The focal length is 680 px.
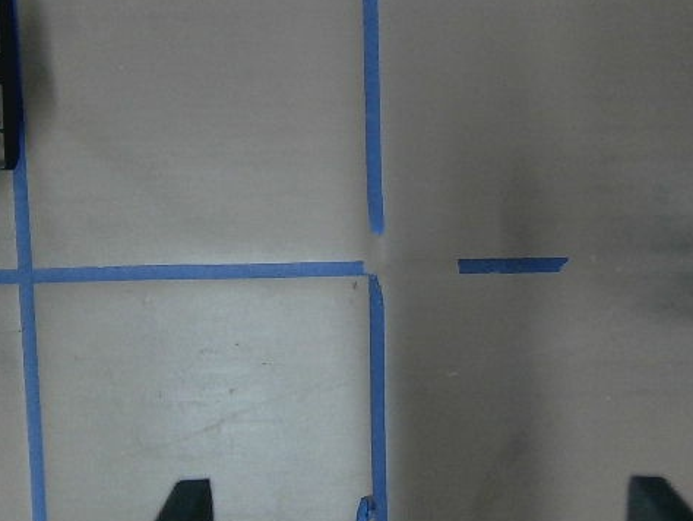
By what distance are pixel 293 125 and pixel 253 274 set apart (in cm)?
10.4

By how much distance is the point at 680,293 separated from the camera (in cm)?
45.0

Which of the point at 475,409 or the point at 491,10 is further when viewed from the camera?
the point at 475,409

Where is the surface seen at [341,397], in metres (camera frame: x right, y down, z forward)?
(-0.003, 0.094, 0.471)

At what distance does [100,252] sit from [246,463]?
0.580 feet

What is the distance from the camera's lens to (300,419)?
47.4cm

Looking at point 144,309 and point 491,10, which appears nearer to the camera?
point 491,10

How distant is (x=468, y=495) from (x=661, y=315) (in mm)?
181

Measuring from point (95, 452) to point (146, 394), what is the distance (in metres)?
0.056

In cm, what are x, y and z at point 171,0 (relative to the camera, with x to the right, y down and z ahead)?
(-11.5, -17.2, 44.6)

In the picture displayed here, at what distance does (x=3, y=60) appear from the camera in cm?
44.7

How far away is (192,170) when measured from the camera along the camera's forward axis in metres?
0.458

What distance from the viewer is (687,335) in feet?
1.485

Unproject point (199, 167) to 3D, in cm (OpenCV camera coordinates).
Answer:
(-9.9, -6.3, 45.8)

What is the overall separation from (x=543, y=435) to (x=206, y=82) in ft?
1.086

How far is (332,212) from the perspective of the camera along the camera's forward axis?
457mm

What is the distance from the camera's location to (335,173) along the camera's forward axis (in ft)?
1.488

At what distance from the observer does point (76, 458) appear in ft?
1.594

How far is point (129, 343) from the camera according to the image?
474mm

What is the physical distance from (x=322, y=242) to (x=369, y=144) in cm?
7.3

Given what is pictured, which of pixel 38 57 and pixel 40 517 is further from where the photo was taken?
pixel 40 517
